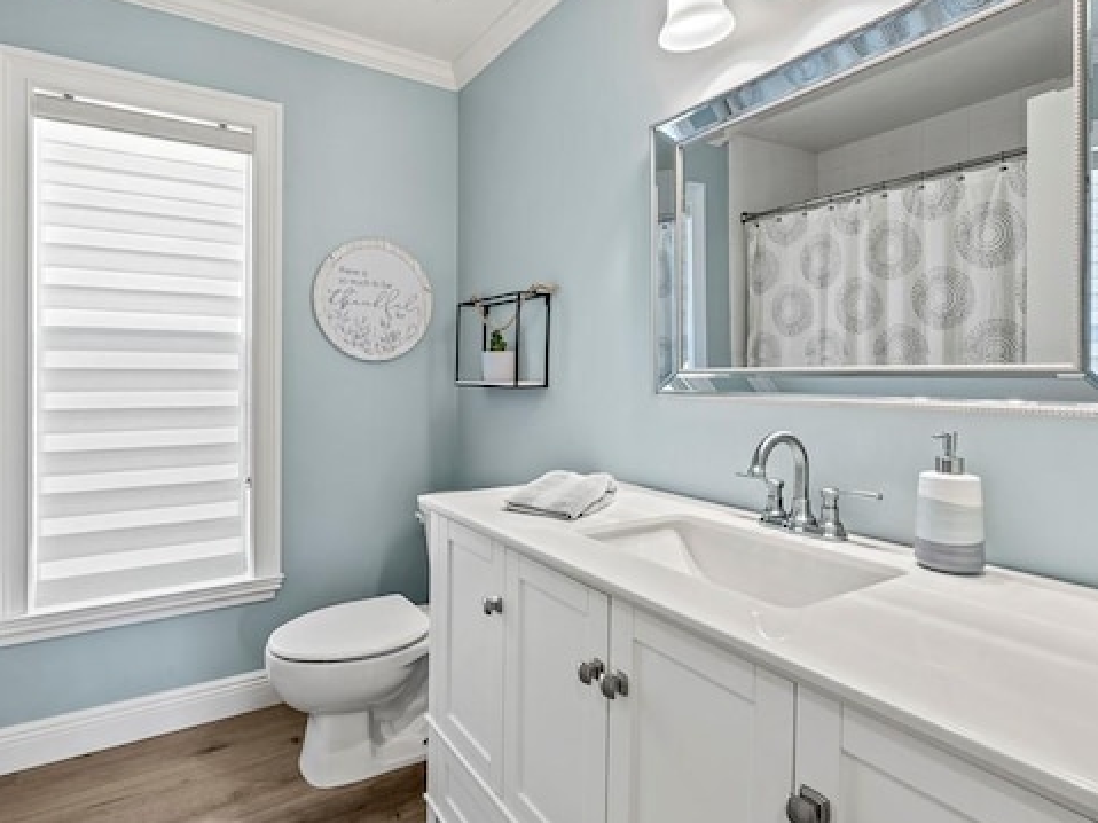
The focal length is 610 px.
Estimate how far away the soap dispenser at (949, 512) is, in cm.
91.7
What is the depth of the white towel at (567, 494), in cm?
137.4
